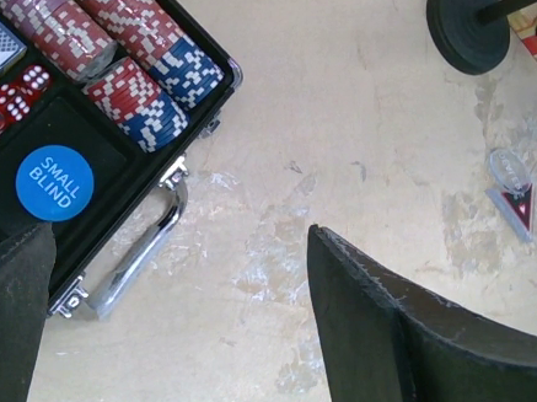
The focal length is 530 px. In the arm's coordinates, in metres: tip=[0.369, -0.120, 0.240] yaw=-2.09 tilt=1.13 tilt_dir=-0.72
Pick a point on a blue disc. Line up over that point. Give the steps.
Blue disc: pixel (53, 175)
Where the gripper would land: (57, 260)
Gap right in the picture ≈ -0.009 m
Gap up in the picture ≈ 0.054 m
Picture right, in the arm's axes = (cos(yaw), sin(yaw)) = (cos(-2.09), sin(-2.09)) = (-0.496, -0.868)
Picture up, in the arm's axes = (-sin(yaw), cos(yaw)) = (0.868, -0.496)
Move = gap right * picture right + gap up * picture up = -0.009 * (-0.496, -0.868) + 0.054 * (0.868, -0.496) = (0.051, -0.019) m
Goal = tip + move = (0.369, -0.120) + (0.051, -0.019) = (0.420, -0.139) m
Length of the move = sqrt(0.051^2 + (-0.019)^2) = 0.054 m
Already lined up (within 0.02 m)? 0.054 >= 0.02, so no
